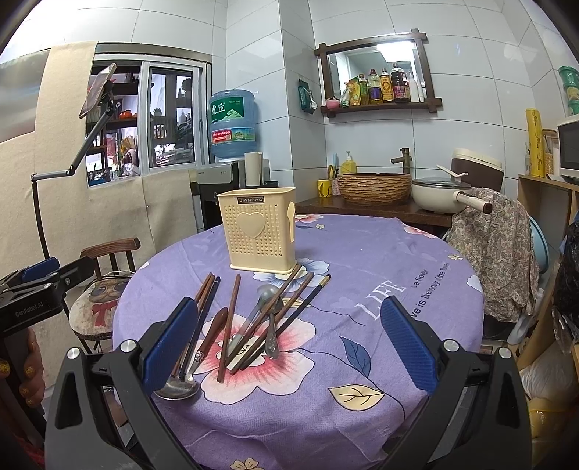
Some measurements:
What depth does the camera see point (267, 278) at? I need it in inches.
~16.2 inches
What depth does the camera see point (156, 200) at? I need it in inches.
~41.0 inches
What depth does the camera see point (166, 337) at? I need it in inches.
~2.9 inches
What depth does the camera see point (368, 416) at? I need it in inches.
~5.4 inches
